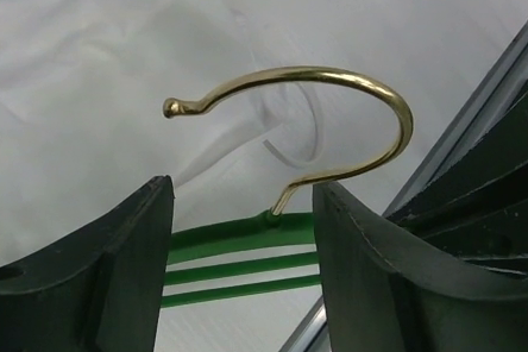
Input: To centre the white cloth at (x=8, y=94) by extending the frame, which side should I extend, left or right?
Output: left
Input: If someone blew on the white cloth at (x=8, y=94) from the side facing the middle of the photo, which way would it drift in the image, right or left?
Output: left
